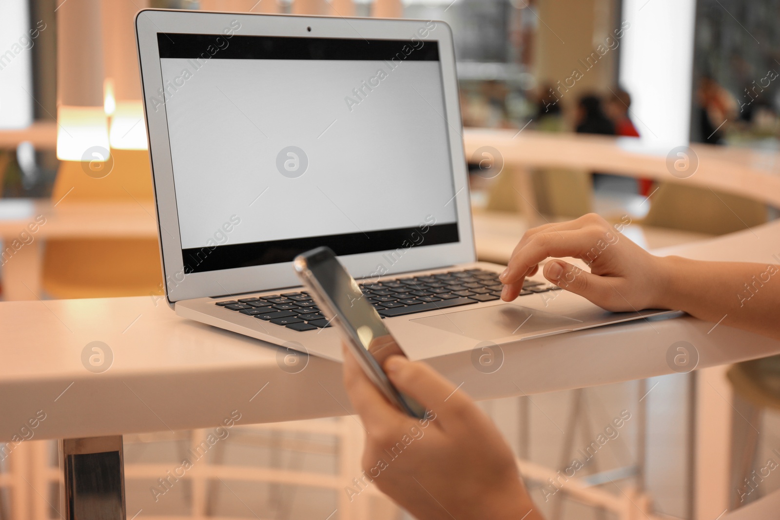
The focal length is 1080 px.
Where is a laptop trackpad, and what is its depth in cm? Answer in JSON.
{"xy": [497, 322], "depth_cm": 73.6}
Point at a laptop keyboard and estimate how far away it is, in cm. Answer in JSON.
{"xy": [384, 297], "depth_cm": 78.6}
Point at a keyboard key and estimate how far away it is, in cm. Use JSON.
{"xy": [424, 307], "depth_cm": 76.4}
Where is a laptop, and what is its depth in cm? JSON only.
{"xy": [323, 181], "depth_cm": 85.6}
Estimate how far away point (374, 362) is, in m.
0.586
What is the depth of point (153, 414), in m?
0.642
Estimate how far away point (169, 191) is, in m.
0.782
